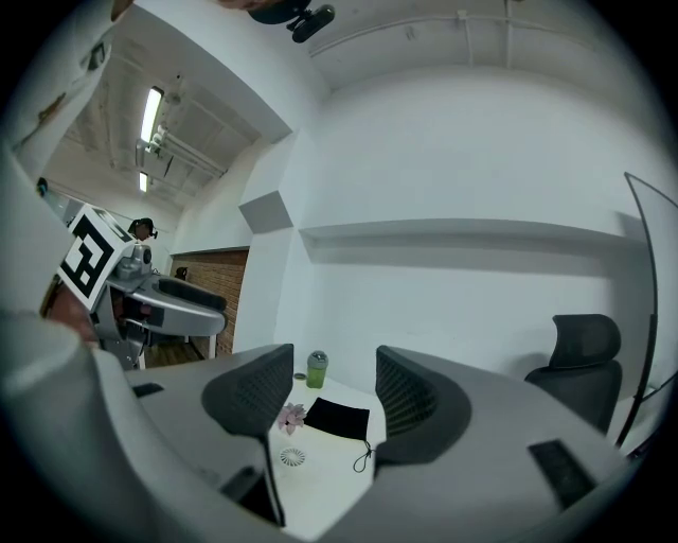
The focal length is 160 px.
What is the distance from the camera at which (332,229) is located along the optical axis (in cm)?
76.4

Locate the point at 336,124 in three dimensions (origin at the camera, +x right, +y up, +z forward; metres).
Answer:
(-0.016, 1.014, 0.913)

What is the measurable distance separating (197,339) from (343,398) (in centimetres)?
216.6

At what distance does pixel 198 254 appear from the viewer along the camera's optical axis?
2.109 meters

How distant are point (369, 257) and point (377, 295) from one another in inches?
7.36

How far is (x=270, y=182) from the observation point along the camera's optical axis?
0.747m

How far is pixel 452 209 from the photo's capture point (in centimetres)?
48.0

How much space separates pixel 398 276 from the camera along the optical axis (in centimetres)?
67.8

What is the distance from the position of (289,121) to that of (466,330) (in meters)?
1.458

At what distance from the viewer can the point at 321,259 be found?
89.4 cm

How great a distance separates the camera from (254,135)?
1.690m

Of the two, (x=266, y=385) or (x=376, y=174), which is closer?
(x=266, y=385)

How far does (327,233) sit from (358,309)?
41.1cm

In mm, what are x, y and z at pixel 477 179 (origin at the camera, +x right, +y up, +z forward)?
(527, 334, 449)

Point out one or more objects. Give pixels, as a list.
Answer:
- fan [292,458]

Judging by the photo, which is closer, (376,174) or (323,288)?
(376,174)

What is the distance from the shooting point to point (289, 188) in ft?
2.481
